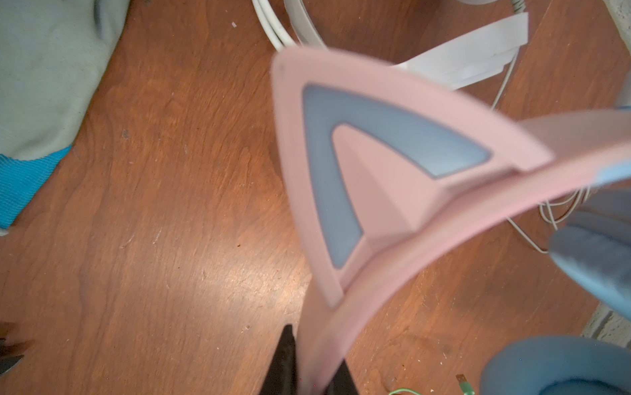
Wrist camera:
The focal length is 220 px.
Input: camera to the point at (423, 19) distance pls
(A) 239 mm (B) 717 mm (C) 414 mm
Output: A
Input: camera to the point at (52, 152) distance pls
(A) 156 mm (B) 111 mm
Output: A
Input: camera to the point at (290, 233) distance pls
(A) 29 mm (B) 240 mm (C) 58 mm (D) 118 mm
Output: B
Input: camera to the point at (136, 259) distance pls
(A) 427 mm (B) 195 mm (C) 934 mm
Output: B
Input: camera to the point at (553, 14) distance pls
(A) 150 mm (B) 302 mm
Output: B
